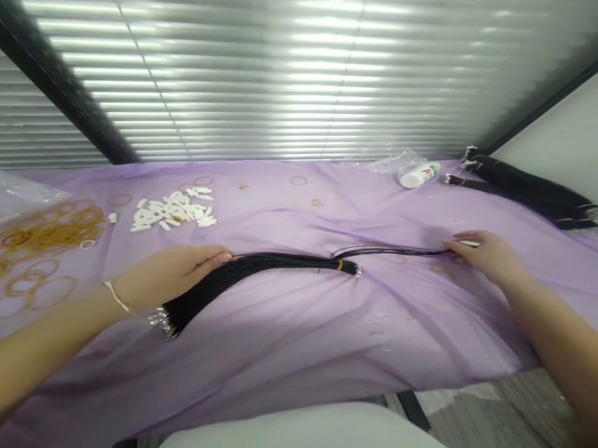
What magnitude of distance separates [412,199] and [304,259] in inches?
14.08

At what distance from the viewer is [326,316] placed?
28.4 cm

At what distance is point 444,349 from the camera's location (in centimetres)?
27.7

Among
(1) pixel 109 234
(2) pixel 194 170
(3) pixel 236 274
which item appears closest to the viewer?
(3) pixel 236 274

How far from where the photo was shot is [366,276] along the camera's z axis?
337mm

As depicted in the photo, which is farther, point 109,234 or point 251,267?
point 109,234

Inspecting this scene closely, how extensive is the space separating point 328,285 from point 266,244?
13.9cm

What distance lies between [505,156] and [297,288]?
2.573 ft

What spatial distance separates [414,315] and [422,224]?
24.0 cm

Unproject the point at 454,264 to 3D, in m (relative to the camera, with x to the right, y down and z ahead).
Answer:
(0.277, 0.098, 0.377)

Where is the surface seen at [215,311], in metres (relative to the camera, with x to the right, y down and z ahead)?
(-0.121, 0.166, 0.272)

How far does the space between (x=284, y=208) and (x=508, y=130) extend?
0.717 m

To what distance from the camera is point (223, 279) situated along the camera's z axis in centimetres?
29.4

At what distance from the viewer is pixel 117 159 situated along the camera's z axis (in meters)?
0.455

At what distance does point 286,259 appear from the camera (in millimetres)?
294

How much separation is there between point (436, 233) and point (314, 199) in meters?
0.262

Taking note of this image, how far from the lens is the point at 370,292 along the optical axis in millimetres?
318

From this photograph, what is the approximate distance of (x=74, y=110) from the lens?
342mm

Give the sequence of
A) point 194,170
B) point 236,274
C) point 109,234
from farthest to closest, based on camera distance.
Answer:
point 194,170 → point 109,234 → point 236,274

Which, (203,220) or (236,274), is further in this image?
(203,220)

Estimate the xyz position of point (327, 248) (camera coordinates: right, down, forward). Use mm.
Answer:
(50, 59, 362)

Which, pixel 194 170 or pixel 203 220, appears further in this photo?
pixel 194 170

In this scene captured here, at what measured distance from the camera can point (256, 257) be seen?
0.947 ft
